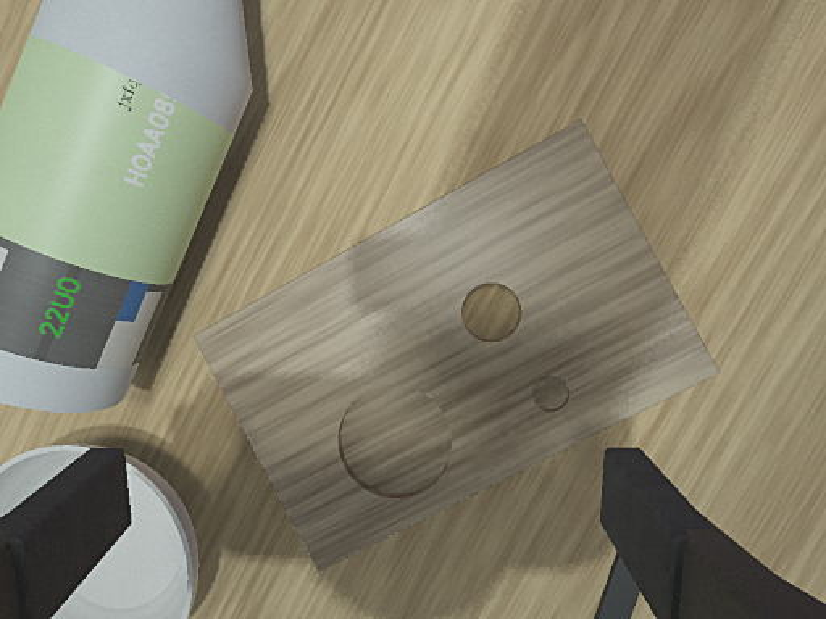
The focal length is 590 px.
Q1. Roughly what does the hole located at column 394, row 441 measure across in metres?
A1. 0.040m

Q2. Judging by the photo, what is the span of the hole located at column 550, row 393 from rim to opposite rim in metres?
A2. 0.012m

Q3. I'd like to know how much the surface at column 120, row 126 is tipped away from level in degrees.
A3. 32 degrees

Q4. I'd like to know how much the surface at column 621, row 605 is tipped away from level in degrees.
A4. 0 degrees

